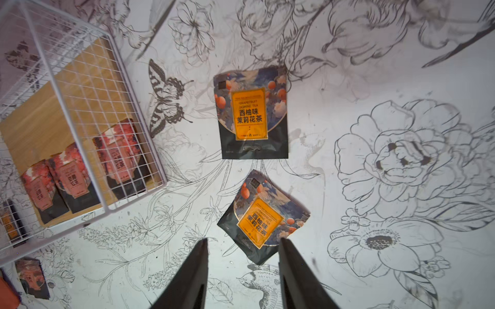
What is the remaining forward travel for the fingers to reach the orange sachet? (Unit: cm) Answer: 8.3 centimetres
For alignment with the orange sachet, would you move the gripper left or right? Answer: right
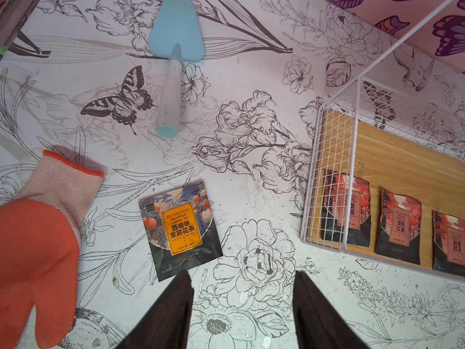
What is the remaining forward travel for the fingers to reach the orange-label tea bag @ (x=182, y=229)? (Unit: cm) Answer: 11.7 centimetres
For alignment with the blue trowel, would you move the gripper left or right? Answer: left
